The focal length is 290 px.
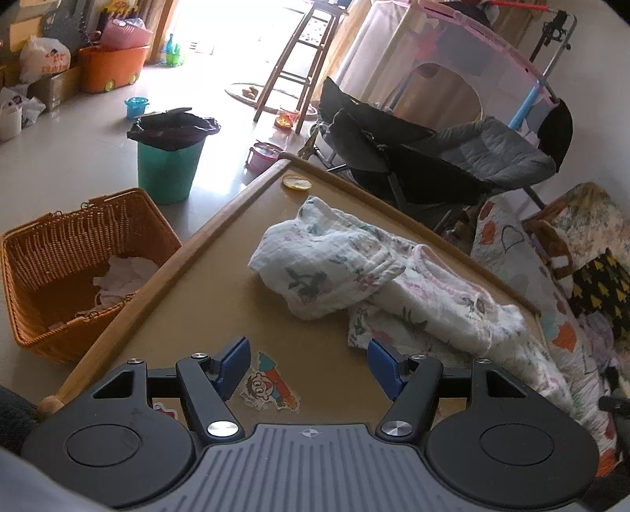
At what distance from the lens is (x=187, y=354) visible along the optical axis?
0.15m

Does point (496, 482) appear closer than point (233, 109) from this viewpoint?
Yes

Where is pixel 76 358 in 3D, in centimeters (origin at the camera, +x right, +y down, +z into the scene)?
(-47.1, 17.0, 43.8)

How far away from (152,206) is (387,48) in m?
1.26

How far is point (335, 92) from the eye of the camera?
936 millimetres

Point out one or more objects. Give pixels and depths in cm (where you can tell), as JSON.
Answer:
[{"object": "cartoon sticker", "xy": [267, 384], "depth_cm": 16.3}, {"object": "counter", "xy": [220, 291], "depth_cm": 19.4}, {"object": "wicker basket", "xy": [51, 244]}, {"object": "floral garment", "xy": [378, 283], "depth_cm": 21.4}]

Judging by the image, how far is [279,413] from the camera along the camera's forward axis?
0.15 meters

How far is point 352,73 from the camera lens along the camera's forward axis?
158.0cm

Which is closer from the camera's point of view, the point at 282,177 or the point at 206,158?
the point at 282,177

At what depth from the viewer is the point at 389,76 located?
1152 mm

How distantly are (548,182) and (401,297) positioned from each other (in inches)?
79.85

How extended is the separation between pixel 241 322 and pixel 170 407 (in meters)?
0.07

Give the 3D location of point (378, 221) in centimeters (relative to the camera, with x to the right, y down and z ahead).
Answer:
(8.3, -6.5, 35.5)

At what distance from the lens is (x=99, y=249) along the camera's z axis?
0.59 m

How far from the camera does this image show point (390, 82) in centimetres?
116.7

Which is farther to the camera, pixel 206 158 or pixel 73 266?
pixel 206 158

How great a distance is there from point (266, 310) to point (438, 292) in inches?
6.13

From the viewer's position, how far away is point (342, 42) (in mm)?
1717
